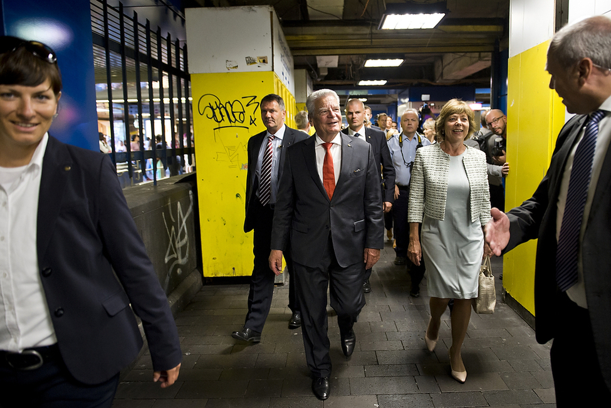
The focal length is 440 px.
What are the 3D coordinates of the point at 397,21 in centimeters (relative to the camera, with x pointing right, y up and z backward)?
(145, 287, -697)

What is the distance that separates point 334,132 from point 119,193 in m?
1.79

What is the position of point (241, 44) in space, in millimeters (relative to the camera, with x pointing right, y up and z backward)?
(-727, 1810, -5039)

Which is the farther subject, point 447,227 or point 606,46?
point 447,227

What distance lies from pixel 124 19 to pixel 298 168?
302 cm

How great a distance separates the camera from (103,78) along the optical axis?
602 centimetres

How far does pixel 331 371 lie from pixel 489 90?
768 inches

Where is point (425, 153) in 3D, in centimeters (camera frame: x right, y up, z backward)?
(91, 38, -334)

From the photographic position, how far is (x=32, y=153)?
1.42m

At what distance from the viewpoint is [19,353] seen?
1.32m

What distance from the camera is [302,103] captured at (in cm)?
1252

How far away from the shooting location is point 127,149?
445cm

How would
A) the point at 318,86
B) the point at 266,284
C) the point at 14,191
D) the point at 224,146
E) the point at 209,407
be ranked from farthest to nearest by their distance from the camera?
1. the point at 318,86
2. the point at 224,146
3. the point at 266,284
4. the point at 209,407
5. the point at 14,191

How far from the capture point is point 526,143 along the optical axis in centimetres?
400

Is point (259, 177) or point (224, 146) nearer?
point (259, 177)

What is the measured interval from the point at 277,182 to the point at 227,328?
147cm

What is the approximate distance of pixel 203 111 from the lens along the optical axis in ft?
16.9

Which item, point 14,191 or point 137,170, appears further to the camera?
point 137,170

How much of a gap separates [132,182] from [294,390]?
296 centimetres

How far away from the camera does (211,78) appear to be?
511 centimetres

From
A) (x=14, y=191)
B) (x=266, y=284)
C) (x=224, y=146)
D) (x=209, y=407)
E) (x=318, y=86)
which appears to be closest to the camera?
(x=14, y=191)

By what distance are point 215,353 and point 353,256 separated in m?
1.52

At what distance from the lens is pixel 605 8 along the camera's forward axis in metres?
2.96
